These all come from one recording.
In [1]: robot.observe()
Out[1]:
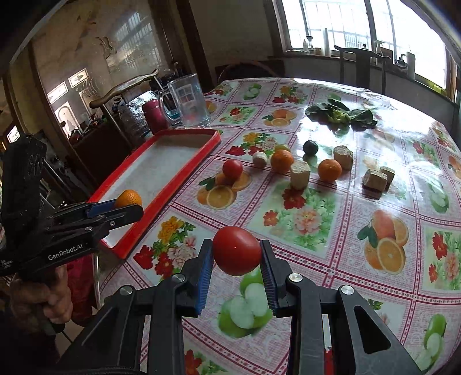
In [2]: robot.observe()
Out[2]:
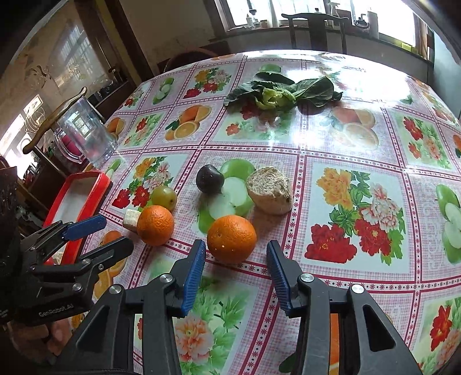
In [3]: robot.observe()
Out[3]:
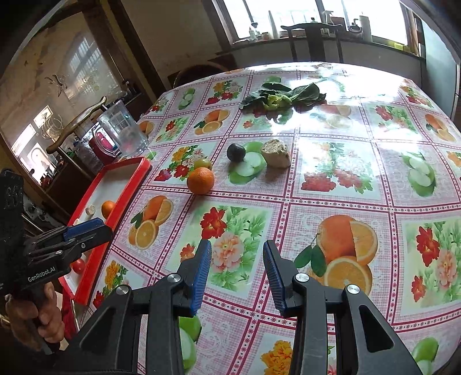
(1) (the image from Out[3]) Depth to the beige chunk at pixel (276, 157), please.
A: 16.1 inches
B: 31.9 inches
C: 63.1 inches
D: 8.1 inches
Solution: D: 8.1 inches
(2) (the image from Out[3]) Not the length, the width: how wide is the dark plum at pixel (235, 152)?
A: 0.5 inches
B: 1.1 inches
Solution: B: 1.1 inches
